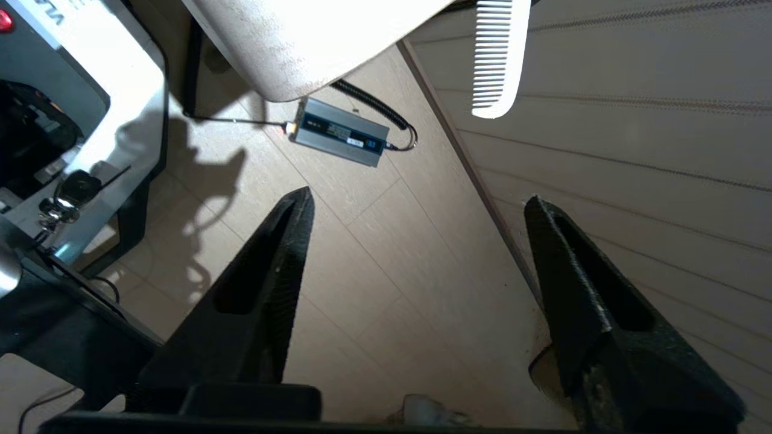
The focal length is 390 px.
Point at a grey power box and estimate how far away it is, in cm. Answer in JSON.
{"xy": [333, 131], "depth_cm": 90.6}
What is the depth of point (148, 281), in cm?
84.0
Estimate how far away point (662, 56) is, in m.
0.42
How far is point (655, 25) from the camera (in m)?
0.41
